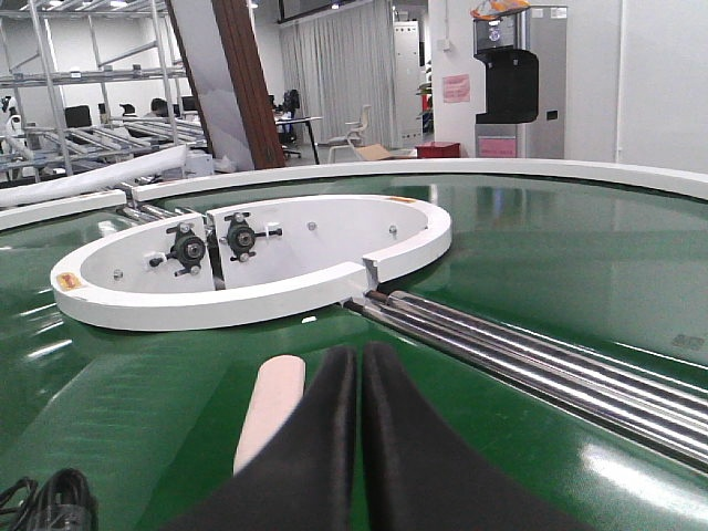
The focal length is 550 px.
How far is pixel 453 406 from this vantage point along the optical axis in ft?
1.489

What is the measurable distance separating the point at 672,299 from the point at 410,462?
2.087 feet

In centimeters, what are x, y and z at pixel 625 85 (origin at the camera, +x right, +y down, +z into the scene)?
(157.4, -93.5, 321.1)

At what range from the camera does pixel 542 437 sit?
0.405 m

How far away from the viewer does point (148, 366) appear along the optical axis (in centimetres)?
56.8

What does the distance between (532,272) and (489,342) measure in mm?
218

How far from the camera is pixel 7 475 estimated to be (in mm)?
419

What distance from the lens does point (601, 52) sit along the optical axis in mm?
3279

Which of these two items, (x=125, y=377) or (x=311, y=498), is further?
(x=125, y=377)

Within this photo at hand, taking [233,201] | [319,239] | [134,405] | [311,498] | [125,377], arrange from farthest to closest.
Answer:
[233,201]
[319,239]
[125,377]
[134,405]
[311,498]

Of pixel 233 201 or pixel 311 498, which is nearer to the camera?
pixel 311 498

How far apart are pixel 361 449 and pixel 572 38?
376.6cm

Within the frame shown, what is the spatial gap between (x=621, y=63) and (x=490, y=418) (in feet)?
10.936

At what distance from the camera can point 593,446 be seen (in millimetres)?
390

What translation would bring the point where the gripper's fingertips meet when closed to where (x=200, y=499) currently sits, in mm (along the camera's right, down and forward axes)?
(-106, 144, 257)

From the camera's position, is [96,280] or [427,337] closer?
[427,337]

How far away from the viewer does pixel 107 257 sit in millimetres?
923

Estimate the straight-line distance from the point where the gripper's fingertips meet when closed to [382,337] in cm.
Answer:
48.0

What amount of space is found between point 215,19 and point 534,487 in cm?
192.3

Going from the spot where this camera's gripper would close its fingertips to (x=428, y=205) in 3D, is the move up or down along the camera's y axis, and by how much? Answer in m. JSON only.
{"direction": "up", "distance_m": 0.107}

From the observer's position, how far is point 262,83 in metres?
2.041

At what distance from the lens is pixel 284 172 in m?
1.781

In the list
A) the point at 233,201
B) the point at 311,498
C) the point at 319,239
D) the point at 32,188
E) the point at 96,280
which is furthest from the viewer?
the point at 32,188

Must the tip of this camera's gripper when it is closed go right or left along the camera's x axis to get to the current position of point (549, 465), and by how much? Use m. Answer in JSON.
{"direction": "right", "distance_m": 0.132}

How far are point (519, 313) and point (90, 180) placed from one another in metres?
1.622

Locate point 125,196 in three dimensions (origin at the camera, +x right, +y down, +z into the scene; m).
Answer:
(-0.625, -0.136, 1.496)

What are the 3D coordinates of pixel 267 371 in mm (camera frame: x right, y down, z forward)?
(-68, 98, 426)
